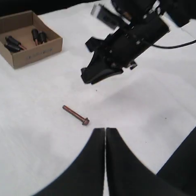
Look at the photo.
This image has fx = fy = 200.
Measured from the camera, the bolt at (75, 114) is 18.7 inches away.
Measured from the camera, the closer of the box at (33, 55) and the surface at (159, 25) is the surface at (159, 25).
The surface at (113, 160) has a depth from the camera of 3.3 inches.
